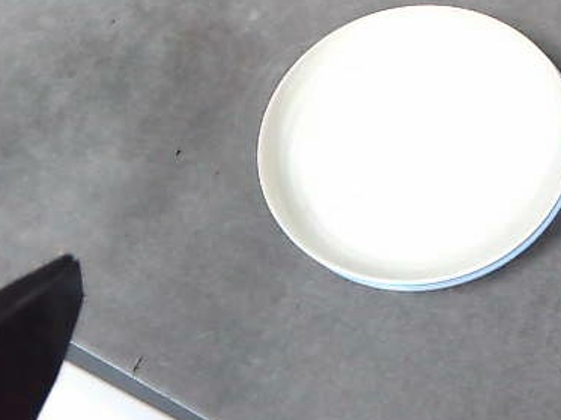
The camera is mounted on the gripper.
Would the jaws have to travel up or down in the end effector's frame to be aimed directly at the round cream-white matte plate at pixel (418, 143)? Down
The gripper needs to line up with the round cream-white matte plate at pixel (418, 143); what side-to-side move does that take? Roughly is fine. Right 6 cm
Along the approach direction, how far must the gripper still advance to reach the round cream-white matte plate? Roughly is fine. 31 cm
